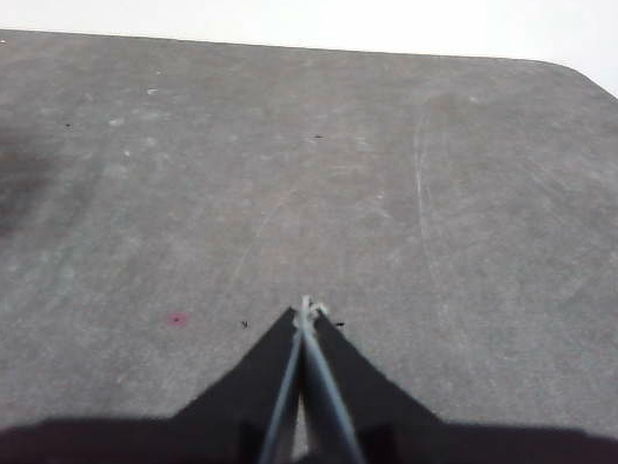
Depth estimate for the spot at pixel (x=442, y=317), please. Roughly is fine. 31 centimetres
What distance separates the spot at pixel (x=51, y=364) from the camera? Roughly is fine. 26 centimetres
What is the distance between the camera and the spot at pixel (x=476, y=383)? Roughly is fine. 27 centimetres
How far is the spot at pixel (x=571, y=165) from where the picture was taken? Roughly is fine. 48 centimetres
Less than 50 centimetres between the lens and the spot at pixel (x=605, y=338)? yep
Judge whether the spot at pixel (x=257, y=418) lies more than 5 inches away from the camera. nope
